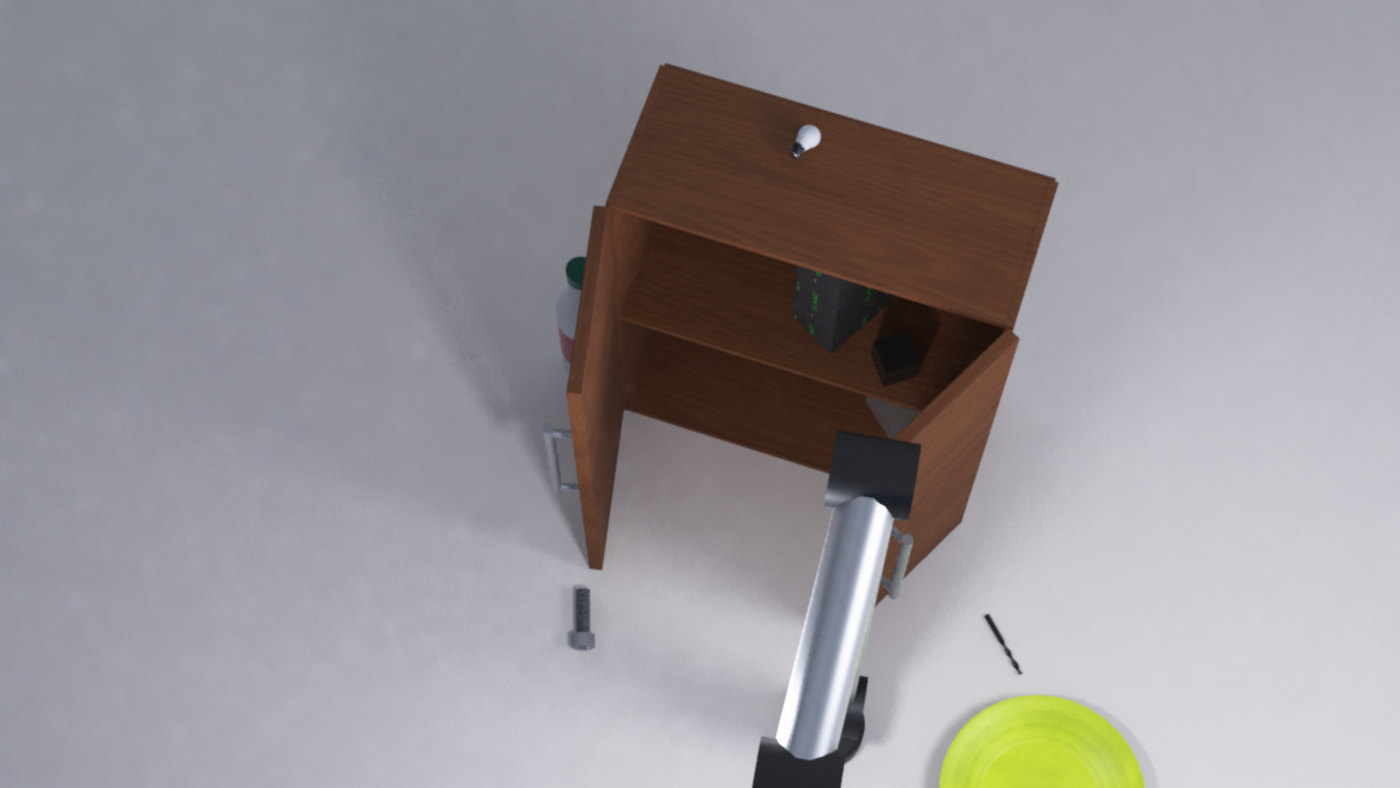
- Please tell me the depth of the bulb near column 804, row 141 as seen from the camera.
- About 2.14 metres.
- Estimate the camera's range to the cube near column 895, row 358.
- About 2.30 metres.
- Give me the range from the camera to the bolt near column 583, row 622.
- About 2.48 metres.
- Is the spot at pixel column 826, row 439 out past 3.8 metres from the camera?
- No.
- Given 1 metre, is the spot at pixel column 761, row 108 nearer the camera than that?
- No.
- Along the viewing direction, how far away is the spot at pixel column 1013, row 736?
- About 2.44 metres.
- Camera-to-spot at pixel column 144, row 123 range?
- About 2.73 metres.
